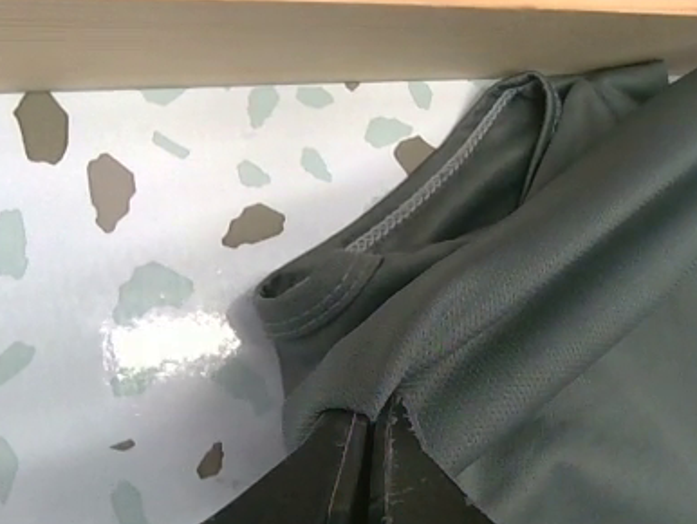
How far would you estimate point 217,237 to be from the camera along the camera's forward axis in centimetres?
20.5

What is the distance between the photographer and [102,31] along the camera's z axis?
16.5 centimetres

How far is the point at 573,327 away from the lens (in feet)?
0.57

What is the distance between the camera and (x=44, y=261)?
0.19 metres

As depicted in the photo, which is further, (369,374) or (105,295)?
(105,295)

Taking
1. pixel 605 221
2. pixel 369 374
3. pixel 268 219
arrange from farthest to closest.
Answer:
pixel 268 219 → pixel 605 221 → pixel 369 374

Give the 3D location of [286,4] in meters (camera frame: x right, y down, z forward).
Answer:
(-0.014, -0.059, 0.165)

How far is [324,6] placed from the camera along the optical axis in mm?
169

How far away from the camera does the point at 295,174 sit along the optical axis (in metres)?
0.22

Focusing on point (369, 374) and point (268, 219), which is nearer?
point (369, 374)

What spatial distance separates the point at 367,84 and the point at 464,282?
0.10 m

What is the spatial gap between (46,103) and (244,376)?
0.295 feet

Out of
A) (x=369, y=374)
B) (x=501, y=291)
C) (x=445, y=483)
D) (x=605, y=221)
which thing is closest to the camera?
(x=445, y=483)

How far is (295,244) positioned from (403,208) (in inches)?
1.42

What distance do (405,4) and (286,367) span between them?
0.10 meters

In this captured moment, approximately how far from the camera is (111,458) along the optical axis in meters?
0.19

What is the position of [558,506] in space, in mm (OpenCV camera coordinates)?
(60, 70, 193)

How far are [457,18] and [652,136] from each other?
7.1 centimetres

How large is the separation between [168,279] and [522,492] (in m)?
0.11

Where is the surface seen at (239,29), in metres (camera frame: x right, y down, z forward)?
(-0.026, -0.056, 0.175)

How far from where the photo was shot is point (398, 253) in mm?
198

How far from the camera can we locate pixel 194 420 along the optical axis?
19.5 centimetres
